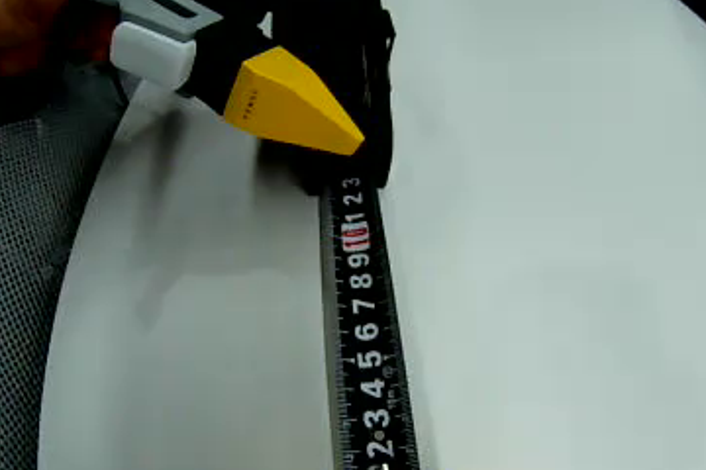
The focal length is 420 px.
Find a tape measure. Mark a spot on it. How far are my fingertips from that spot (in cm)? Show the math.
Where the fingertips would meet: at (398, 464), depth ~ 12.5 cm
Tape measure: at (375, 439), depth ~ 11.3 cm
Ahead = object depth - fingertip depth = 11.3 - 12.5 = -1.2 cm
Right of the fingertips ~ -0.7 cm
Down from the fingertips ~ -1.5 cm
Straight-line distance = sqrt(ahead**2 + right**2 + down**2) = sqrt((-1.2)**2 + (-0.7)**2 + (-1.5)**2) = 2.0 cm
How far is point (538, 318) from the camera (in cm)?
14.6
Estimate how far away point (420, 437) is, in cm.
12.9
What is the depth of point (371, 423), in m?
0.116
